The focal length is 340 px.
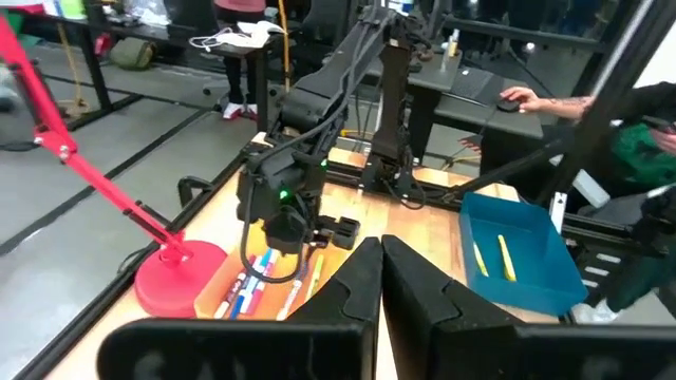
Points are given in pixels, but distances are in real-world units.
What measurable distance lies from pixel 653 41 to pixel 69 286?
206.0 cm

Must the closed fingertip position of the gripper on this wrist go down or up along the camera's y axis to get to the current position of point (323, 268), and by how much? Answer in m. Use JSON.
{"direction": "down", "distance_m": 0.115}

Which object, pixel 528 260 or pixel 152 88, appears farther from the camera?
pixel 152 88

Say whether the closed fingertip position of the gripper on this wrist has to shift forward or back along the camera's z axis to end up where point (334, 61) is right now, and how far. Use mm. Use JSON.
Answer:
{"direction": "forward", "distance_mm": 342}

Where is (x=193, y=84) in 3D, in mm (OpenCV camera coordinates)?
(-1552, -1151, 3597)

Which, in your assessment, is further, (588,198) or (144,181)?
(144,181)

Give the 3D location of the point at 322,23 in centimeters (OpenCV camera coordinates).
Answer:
(-17.2, -164.3, 328.7)

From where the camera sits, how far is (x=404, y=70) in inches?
23.91

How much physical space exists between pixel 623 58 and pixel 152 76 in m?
4.104

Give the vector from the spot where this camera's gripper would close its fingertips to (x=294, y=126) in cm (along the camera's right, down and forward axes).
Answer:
(-6.7, -10.2, 31.2)

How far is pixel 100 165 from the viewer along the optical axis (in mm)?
2288

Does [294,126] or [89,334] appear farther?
[89,334]

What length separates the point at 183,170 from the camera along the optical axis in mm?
2336

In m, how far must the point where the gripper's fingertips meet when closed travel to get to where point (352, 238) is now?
0.394

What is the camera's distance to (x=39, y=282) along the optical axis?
1.496m

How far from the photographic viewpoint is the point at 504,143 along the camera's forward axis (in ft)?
4.135

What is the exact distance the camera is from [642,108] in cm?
134.3

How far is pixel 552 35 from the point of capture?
141.70 inches

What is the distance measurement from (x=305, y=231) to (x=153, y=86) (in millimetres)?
3714

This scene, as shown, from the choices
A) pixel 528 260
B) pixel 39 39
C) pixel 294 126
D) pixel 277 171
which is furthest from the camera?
pixel 39 39

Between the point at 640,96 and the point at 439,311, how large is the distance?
1794 mm

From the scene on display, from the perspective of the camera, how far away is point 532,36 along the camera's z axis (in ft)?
11.986

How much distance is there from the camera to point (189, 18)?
6.880 ft

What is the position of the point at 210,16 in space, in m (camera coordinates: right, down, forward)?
(-0.791, -1.082, 2.067)

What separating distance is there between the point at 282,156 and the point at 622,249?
0.816m

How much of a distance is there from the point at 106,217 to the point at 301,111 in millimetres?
1922

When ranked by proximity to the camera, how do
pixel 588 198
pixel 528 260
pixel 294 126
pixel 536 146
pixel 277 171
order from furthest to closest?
1. pixel 588 198
2. pixel 536 146
3. pixel 528 260
4. pixel 294 126
5. pixel 277 171
